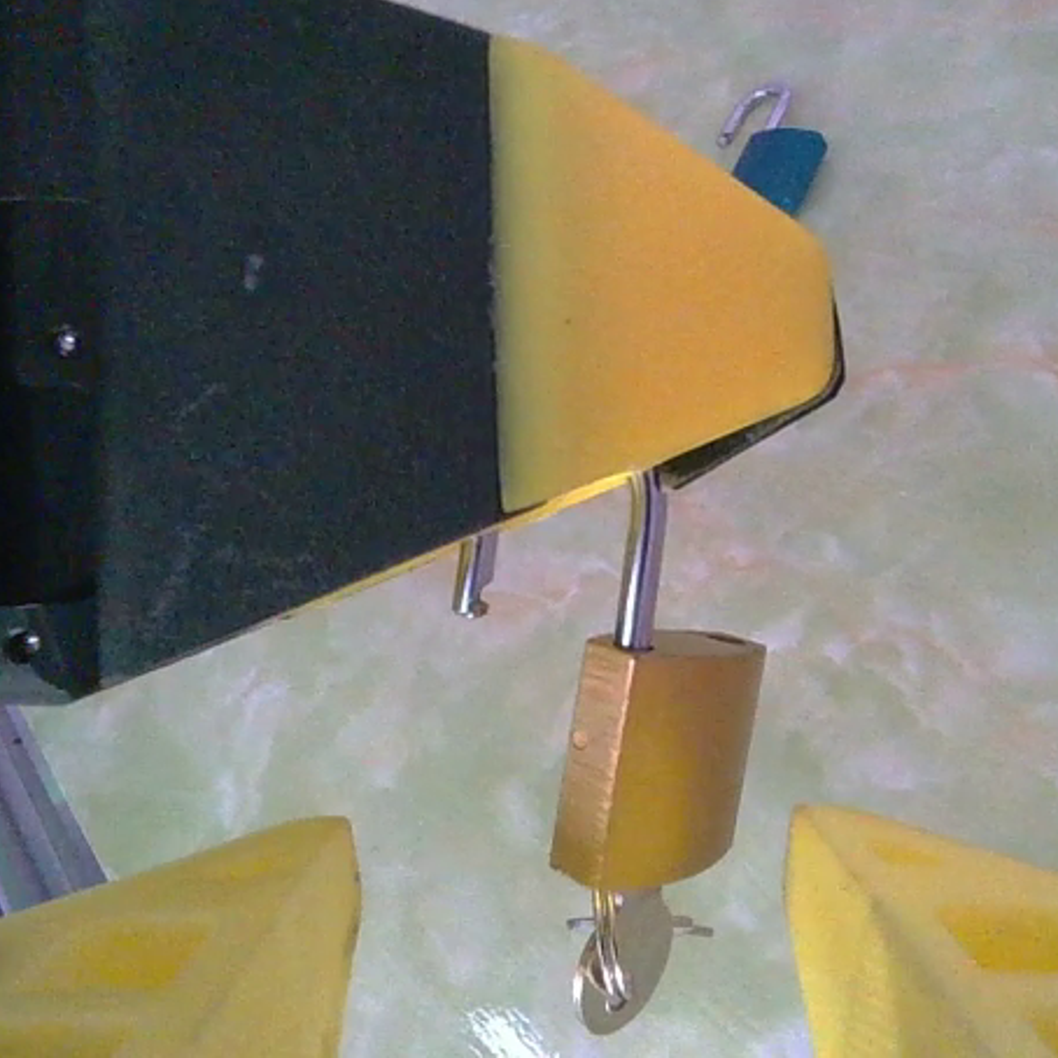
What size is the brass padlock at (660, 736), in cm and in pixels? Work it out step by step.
Physical span ≈ 2.6 cm
Opposite edges: (634, 888), (678, 633)
Span in pixels = sqrt((678 - 634)^2 + (888 - 633)^2) = 259 px
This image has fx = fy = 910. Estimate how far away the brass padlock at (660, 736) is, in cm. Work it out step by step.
Depth = focal length * physical span / span in pixels = 910 * 2.6 / 259 = 9.1 cm
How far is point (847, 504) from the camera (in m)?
0.219
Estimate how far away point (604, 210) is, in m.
0.069
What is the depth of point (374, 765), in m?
0.259
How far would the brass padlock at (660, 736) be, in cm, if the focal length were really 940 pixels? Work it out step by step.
Depth = focal length * physical span / span in pixels = 940 * 2.6 / 259 = 9.4 cm
